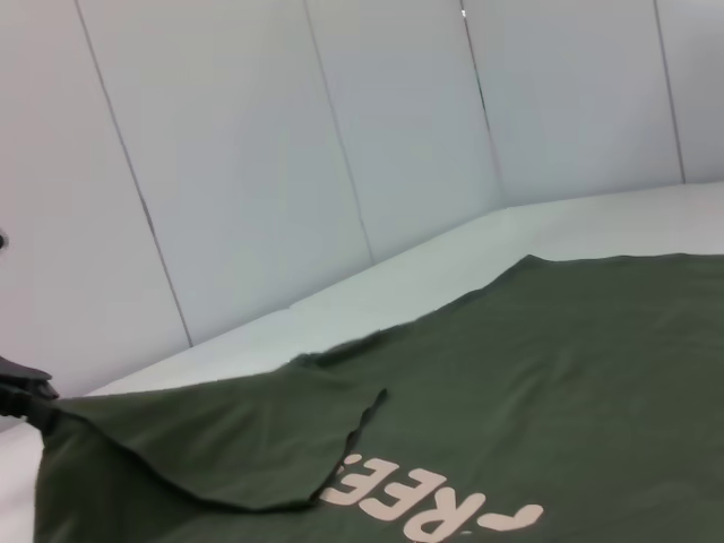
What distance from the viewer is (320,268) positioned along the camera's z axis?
116.8 cm

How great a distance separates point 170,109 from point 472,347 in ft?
1.93

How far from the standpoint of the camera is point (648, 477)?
1.275 feet

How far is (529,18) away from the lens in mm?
1252

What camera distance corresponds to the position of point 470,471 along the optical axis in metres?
0.44

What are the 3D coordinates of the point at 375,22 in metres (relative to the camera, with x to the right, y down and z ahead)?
(0.011, -0.445, 1.219)

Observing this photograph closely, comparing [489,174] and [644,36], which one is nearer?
[644,36]

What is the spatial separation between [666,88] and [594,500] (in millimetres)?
932

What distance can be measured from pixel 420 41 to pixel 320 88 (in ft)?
0.85

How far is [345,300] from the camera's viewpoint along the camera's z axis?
103.5 cm

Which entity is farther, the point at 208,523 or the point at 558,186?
the point at 558,186

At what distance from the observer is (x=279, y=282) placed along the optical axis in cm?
111.4

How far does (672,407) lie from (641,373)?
60 mm

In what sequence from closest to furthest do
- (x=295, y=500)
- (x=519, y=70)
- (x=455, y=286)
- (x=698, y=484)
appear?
(x=698, y=484), (x=295, y=500), (x=455, y=286), (x=519, y=70)

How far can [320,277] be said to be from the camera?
116.9cm

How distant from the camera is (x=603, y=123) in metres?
1.22

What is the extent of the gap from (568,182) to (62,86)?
2.917 feet

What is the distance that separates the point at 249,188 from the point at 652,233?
0.59 m

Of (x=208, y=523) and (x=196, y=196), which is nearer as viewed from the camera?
(x=208, y=523)

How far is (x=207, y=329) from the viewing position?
103.4cm

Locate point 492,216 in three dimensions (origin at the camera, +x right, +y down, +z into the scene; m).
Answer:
(0.248, -0.114, 1.373)

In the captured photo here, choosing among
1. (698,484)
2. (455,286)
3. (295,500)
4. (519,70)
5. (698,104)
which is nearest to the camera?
(698,484)

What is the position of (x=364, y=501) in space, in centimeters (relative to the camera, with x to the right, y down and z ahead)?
(-0.3, 14.5, 43.9)
